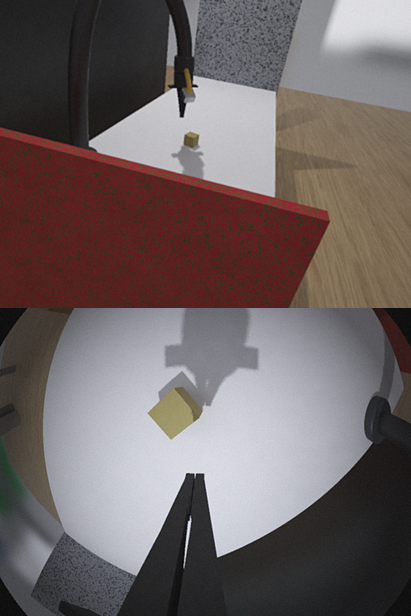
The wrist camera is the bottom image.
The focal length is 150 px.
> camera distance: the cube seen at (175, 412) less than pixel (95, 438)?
yes
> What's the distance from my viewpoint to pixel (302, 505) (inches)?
around 9.4 inches
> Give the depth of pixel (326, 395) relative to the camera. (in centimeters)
around 13.6 centimeters
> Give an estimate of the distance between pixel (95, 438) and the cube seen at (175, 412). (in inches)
around 6.7 inches
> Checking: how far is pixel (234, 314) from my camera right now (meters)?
around 0.103 meters
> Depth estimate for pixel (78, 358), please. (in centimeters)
around 12.6 centimeters
